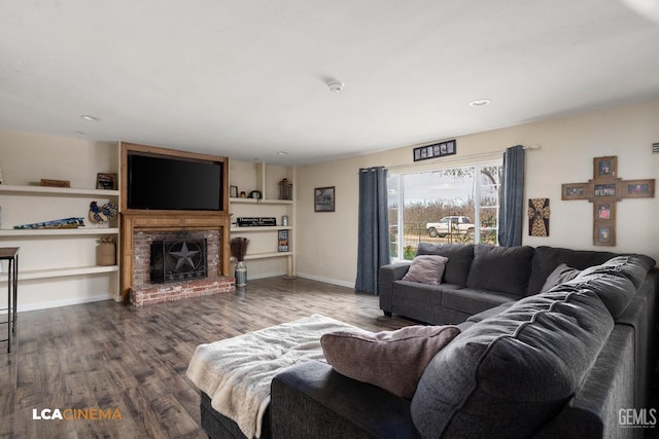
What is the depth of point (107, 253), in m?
4.715
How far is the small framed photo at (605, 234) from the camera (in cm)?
325.6
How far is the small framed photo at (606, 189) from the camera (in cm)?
324.4
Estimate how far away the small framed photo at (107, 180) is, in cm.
479.7
